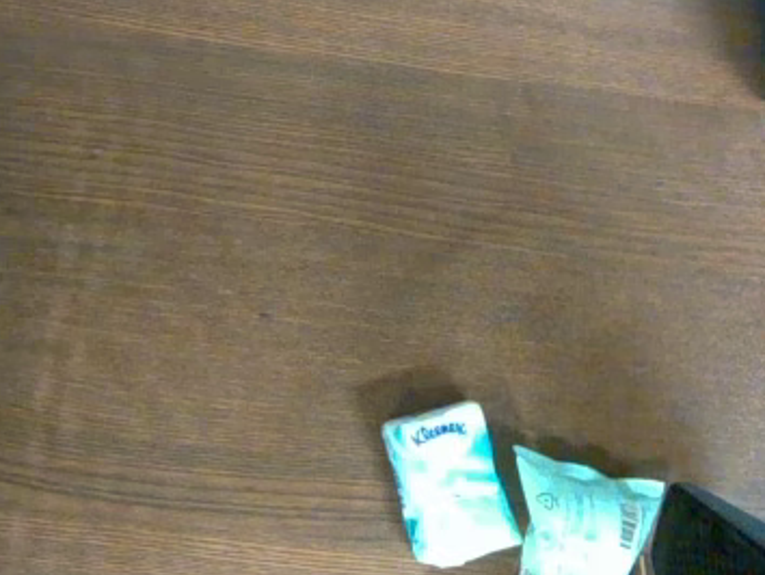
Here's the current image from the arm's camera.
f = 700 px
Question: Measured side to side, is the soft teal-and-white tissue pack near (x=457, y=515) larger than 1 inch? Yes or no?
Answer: yes

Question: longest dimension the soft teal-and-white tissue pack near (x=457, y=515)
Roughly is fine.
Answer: approx. 3 inches

